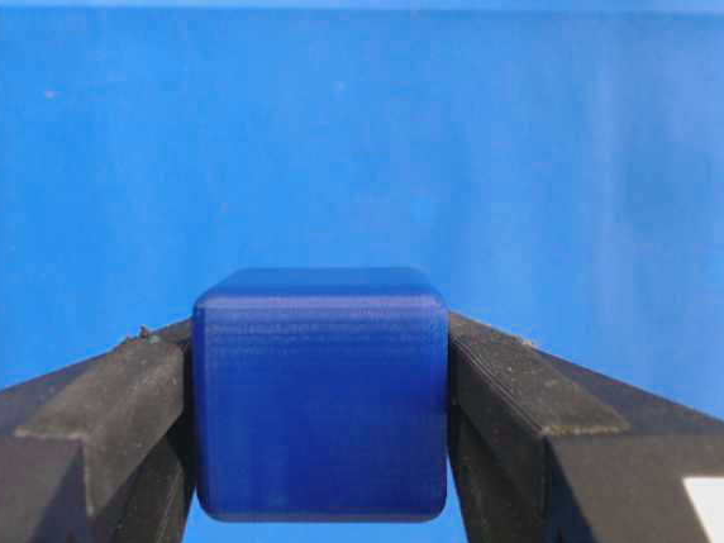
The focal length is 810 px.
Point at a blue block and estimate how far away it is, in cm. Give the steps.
Location: (322, 363)
Edge pixels: (195, 394), (444, 394)
Span in the image = 444 - 195 = 249 px
Real span ≈ 4.0 cm
Distance from the camera = focal length * real span / span in the image = 810 * 4.0 / 249 = 13.0 cm
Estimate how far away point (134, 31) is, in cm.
35.4
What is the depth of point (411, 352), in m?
0.127
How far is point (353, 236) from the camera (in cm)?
36.5
